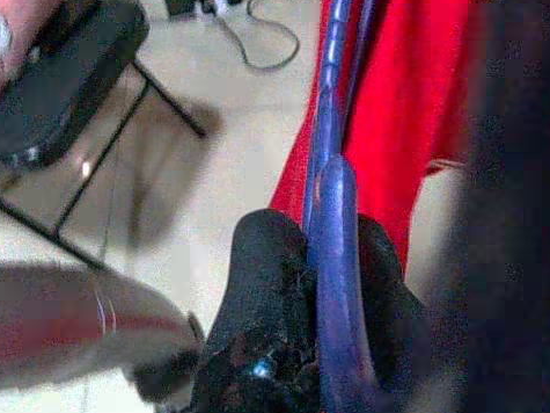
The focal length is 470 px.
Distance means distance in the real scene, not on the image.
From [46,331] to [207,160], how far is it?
784 millimetres

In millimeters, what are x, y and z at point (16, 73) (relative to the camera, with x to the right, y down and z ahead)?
(-429, -221, 779)

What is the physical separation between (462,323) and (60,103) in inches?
31.38

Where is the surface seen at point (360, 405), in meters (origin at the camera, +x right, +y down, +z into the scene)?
(0.013, 0.031, 0.072)

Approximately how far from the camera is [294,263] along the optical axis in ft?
0.252

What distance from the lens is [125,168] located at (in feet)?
3.772

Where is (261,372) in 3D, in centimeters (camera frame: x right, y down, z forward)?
(-0.2, 2.2, 6.3)

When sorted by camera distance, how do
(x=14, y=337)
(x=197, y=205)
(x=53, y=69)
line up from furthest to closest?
1. (x=197, y=205)
2. (x=53, y=69)
3. (x=14, y=337)

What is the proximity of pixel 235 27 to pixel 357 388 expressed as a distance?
1.414m

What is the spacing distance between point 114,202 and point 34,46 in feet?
1.316

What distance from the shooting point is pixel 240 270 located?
0.255 feet

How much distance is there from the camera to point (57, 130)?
2.412 ft

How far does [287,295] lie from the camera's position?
7.1cm

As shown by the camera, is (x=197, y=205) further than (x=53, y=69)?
Yes

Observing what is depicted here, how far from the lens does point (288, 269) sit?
0.075 metres

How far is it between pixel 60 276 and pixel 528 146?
0.403 metres

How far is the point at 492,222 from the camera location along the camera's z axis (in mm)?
80

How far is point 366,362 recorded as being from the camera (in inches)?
2.90

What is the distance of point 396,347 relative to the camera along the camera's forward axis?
0.262 feet

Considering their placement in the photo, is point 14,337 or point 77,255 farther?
point 77,255

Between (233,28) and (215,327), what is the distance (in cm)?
140.6

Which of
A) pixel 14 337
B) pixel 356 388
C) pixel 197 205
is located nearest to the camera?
pixel 356 388

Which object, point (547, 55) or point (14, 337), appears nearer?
point (547, 55)
